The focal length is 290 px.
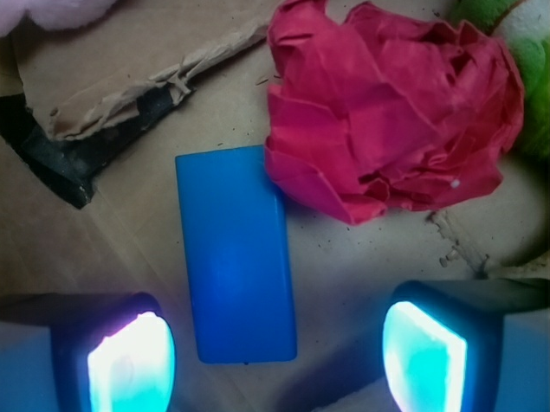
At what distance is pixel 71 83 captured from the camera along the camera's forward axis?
0.301 feet

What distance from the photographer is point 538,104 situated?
2.54 inches

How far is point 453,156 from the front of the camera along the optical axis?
0.213 feet

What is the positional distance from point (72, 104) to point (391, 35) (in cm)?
9.4

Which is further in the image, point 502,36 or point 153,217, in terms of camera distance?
point 153,217

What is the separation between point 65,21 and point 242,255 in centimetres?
9.8

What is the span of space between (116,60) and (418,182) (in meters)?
0.102

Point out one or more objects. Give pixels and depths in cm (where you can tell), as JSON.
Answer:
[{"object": "red flower", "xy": [392, 110]}, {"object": "blue block", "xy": [237, 256], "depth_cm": 8.2}]

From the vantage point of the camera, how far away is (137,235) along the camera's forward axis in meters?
0.100

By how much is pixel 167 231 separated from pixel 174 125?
3.8 cm

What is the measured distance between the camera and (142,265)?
99mm

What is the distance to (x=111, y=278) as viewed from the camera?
9.5 centimetres

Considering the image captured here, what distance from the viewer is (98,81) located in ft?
0.300

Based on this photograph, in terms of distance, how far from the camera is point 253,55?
9.6 centimetres

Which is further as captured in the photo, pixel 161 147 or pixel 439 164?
pixel 161 147

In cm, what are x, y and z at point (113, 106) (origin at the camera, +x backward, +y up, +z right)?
(-7.5, 2.7, -4.4)

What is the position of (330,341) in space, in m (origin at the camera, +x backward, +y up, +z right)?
(-0.095, -0.045, 0.019)
